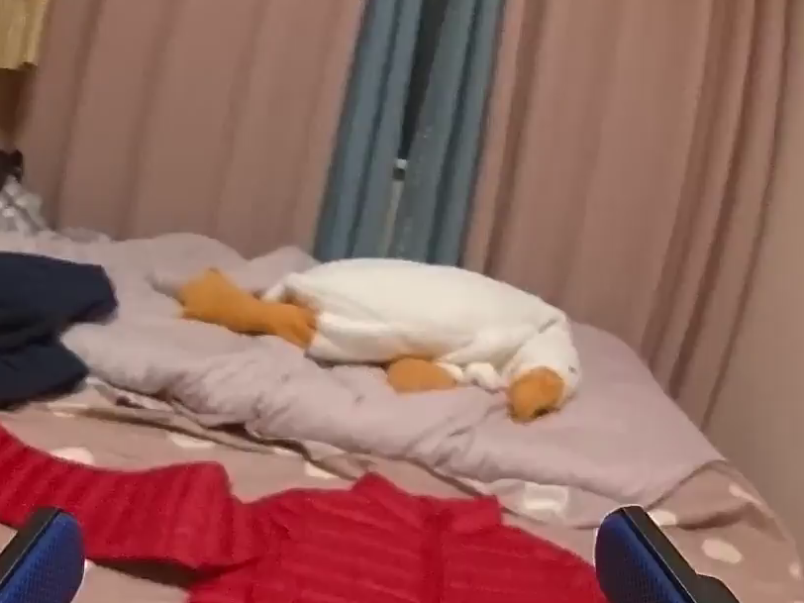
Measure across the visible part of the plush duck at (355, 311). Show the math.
Physical size ≈ 77.1 cm
Edge pixels: (201, 274), (578, 366)
Size in pixels = sqrt((578 - 201)^2 + (366 - 274)^2) = 388 px
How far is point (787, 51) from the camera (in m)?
1.426
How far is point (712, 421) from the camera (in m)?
1.684
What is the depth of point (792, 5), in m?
1.365
